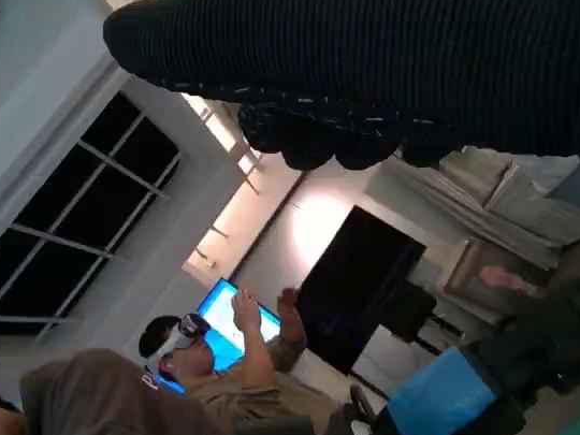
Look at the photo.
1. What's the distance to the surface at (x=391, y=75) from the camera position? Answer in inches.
Roughly 2.5 inches from the viewpoint.
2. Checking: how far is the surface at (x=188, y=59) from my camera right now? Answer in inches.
About 3.1 inches from the camera.
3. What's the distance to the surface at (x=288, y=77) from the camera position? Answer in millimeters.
Somewhere near 72 millimeters.
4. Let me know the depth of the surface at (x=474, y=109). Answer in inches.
About 2.4 inches from the camera.
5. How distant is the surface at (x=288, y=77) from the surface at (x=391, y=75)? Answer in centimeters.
Around 1.7 centimeters, point to point.
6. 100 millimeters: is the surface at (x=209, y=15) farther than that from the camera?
no
